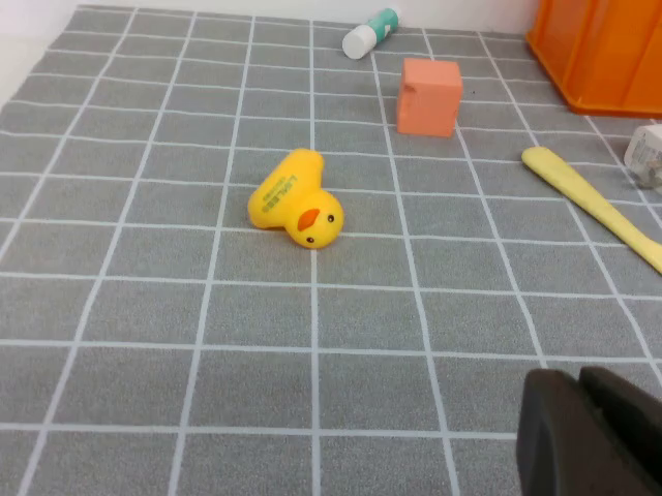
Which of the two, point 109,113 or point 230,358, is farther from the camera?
point 109,113

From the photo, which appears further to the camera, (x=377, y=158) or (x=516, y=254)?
(x=377, y=158)

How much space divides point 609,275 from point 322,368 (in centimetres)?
15.5

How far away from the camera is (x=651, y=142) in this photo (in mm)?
367

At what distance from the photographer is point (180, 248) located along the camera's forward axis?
30.2 centimetres

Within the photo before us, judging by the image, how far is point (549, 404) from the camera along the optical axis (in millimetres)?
96

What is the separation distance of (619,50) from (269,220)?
10.52 inches

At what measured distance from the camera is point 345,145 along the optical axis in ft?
1.27

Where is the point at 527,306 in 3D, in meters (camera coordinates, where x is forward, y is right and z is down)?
(0.287, 0.092, 0.023)

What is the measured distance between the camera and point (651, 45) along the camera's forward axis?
1.319 ft

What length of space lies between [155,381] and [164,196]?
0.12 meters

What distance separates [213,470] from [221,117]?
24.9 centimetres

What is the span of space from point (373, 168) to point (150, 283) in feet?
0.50

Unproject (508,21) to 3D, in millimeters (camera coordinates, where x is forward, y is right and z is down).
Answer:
(541, 156, -203)

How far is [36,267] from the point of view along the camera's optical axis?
0.939 feet

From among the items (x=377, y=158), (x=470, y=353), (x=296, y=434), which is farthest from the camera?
(x=377, y=158)

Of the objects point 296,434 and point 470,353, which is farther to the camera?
point 470,353

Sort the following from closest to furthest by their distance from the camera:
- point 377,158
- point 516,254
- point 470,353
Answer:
point 470,353
point 516,254
point 377,158

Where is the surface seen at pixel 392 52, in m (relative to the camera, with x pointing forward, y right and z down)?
(0.499, 0.052, -0.163)

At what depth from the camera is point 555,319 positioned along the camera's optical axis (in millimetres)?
282

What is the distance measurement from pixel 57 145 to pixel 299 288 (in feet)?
0.59

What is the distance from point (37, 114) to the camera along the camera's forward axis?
1.274ft

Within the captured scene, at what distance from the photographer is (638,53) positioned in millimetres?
407
